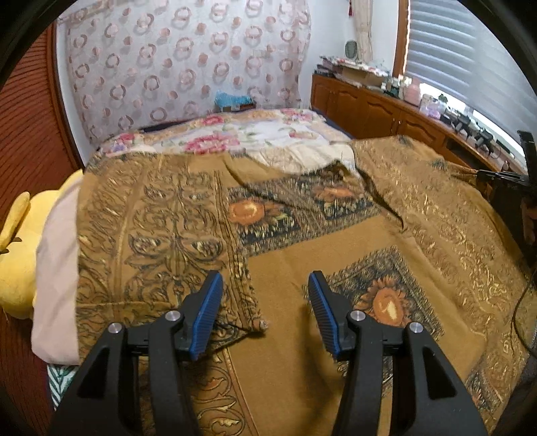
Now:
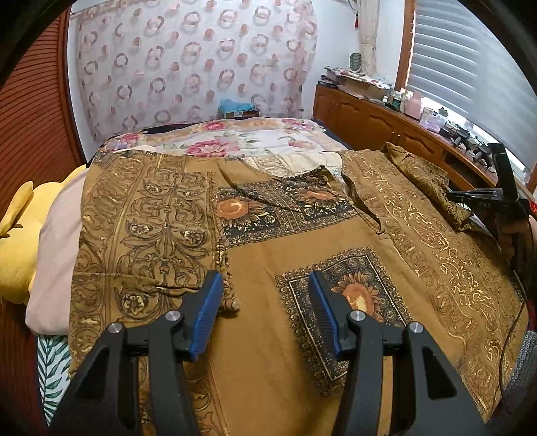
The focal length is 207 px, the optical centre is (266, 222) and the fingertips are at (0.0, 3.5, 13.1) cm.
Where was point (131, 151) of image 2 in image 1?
[128, 154]
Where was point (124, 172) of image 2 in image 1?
[122, 177]
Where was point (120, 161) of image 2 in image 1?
[117, 166]
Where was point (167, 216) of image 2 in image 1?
[175, 225]
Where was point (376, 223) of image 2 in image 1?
[398, 220]
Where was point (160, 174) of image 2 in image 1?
[162, 177]
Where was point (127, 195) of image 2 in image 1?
[127, 204]
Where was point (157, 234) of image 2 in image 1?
[166, 249]
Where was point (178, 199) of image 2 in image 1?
[184, 204]
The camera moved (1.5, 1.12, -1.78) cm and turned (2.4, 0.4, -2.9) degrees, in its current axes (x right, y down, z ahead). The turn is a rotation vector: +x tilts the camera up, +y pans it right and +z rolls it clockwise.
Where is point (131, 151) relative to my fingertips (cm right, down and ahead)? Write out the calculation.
Same point in image 1: (128, 154)
Lens distortion: too large to triangulate
Estimated depth: about 21.2 cm
Right of the camera: about -17.4 cm
Down from the camera: about -9.2 cm
From the fingertips = (right, down, depth) - fingertips = (-17.4, -9.2, 21.2) - (0.0, 3.5, 13.1) = (-17.4, -12.7, 8.1) cm
Would closing now pinch that exact spot? no
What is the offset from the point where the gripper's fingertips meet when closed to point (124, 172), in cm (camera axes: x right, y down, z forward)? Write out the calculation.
Same point in image 1: (122, 177)
Lens distortion: too large to triangulate
Estimated depth: about 18.2 cm
Right of the camera: about -15.5 cm
Down from the camera: about -5.5 cm
From the fingertips = (right, down, depth) - fingertips = (-15.5, -5.5, 18.2) - (0.0, 3.5, 13.1) = (-15.5, -9.0, 5.1) cm
Would closing now pinch that exact spot? no
